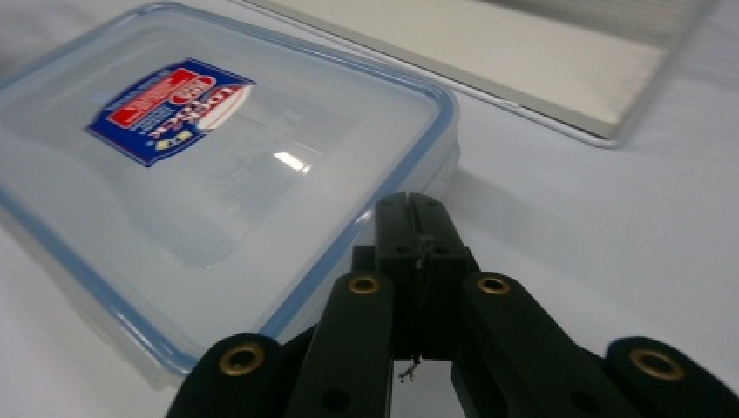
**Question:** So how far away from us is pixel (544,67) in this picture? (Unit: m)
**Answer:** 0.222 m

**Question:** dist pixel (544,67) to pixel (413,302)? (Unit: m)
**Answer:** 0.201 m

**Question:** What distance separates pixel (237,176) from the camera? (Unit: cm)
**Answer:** 15.2 cm

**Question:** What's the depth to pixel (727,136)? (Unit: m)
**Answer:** 0.197 m

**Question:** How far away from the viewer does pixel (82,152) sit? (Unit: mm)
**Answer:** 163 mm

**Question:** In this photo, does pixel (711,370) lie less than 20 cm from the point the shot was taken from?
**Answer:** yes

